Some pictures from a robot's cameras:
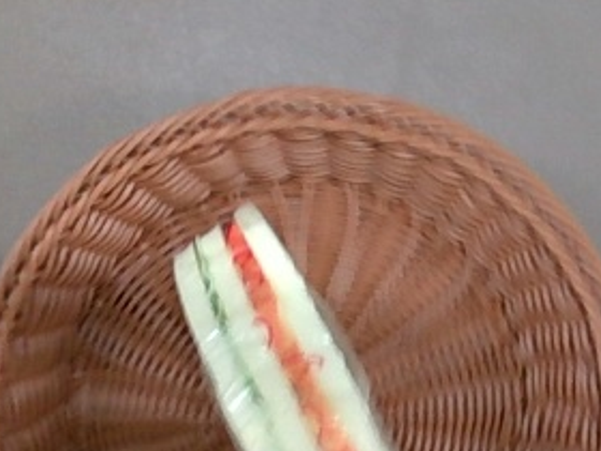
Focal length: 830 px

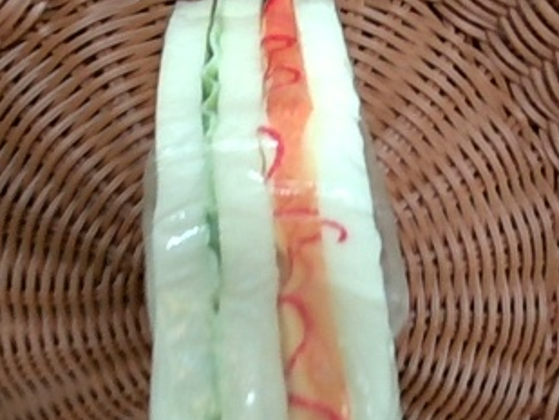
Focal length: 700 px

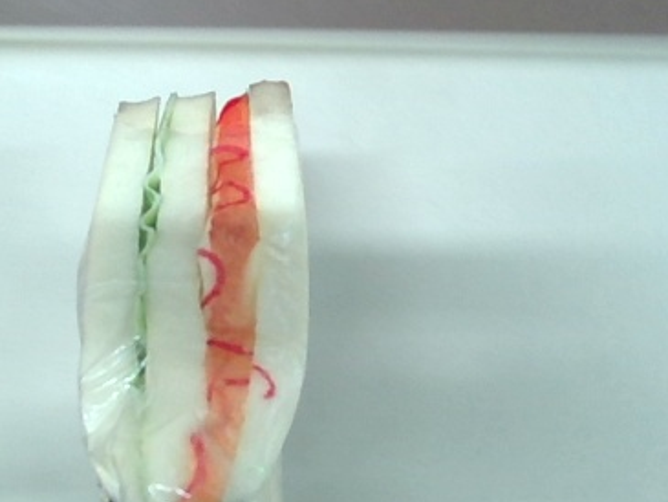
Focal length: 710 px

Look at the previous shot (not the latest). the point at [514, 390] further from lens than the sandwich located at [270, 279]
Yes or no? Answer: yes
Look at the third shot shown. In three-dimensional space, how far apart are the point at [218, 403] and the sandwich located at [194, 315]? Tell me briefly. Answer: ~1.7cm
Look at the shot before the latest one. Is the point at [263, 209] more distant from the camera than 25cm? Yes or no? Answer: no
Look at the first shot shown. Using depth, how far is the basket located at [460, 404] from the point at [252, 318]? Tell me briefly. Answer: It comes to 12.8cm.
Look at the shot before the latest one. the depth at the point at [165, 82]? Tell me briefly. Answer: The point at [165, 82] sits about 18.5cm away.
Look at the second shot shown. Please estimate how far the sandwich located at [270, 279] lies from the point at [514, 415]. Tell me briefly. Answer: Approximately 14.2cm.
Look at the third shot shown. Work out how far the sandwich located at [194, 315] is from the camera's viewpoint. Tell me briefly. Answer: Estimated at 13.4cm.
